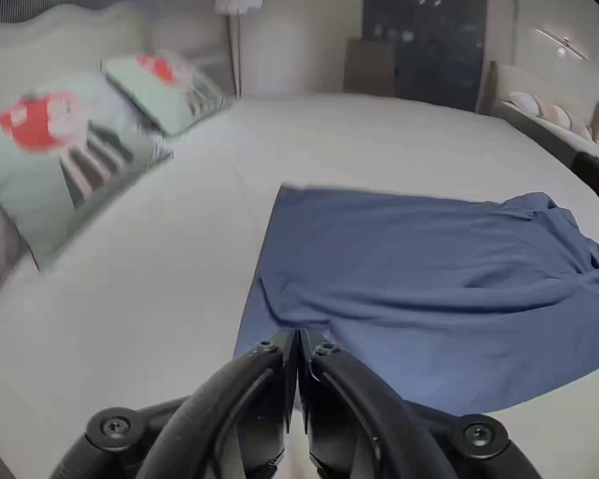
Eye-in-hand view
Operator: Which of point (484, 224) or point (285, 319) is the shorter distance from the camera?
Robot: Point (285, 319).
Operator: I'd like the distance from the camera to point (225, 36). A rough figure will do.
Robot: 1.83 metres.
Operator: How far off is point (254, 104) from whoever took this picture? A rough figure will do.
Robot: 0.90 metres.
